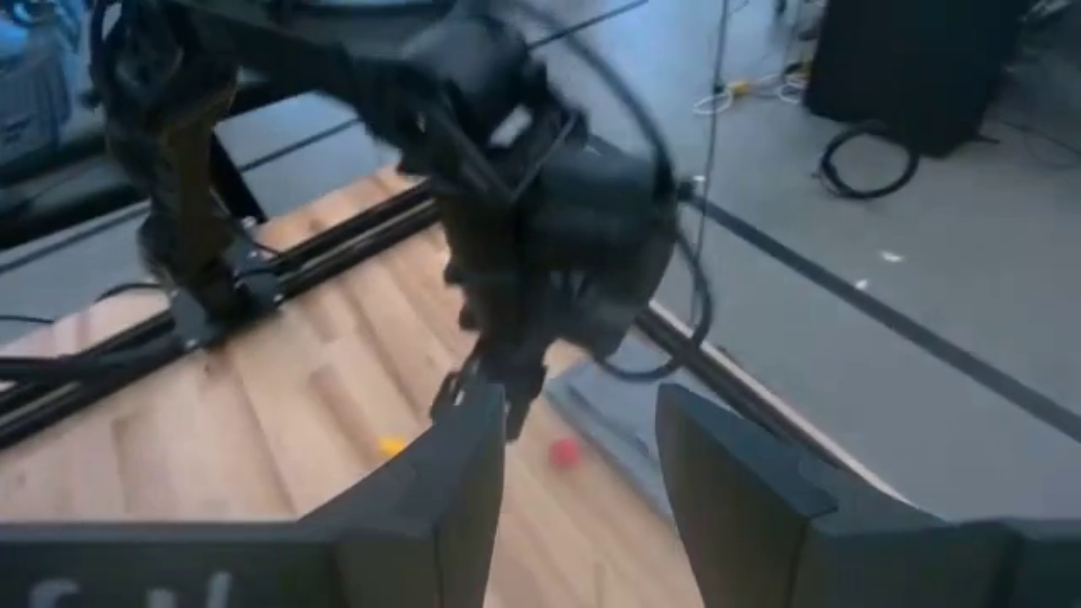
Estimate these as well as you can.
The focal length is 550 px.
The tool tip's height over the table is 0.386 m.
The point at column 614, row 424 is 0.016 m above the table.
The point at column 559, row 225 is 0.304 m above the table.
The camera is 0.480 m above the table.
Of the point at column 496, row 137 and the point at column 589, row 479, the point at column 496, row 137 is higher.
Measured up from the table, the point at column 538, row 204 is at 0.311 m.
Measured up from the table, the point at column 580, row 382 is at 0.018 m.
